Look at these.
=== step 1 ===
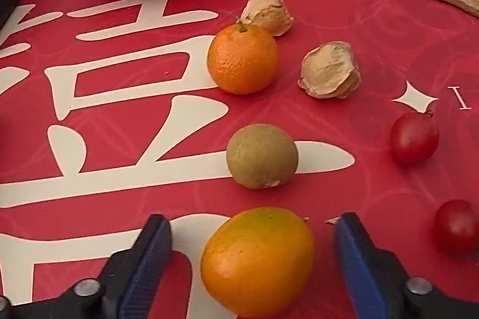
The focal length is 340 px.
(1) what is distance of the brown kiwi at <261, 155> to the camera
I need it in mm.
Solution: Depth: 121 mm.
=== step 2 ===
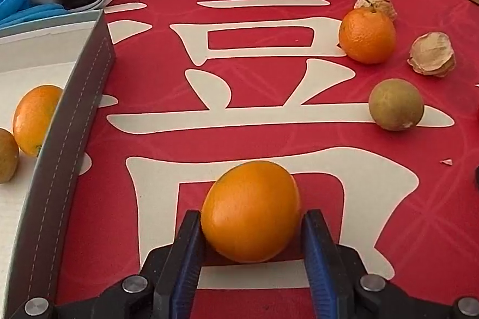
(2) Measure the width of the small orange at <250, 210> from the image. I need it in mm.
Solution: 34 mm or so.
